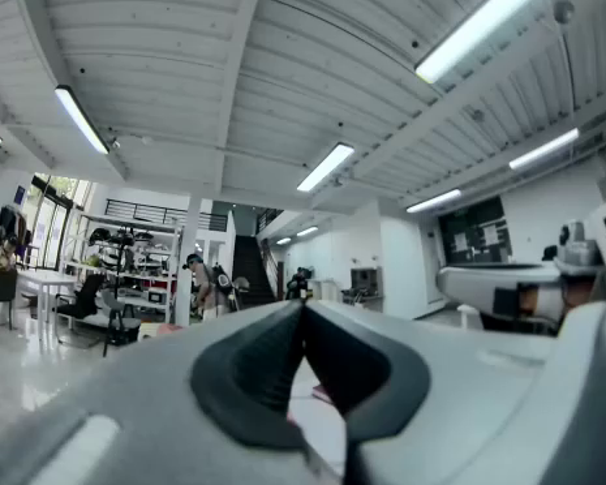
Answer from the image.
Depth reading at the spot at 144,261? ~2.61 m.
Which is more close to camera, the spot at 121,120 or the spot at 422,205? The spot at 121,120.
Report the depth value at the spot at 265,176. ~3.23 m.
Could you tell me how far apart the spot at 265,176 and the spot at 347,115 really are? ~1.83 m.
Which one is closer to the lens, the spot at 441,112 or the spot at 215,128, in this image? The spot at 441,112.
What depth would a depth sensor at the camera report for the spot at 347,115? ~1.83 m.
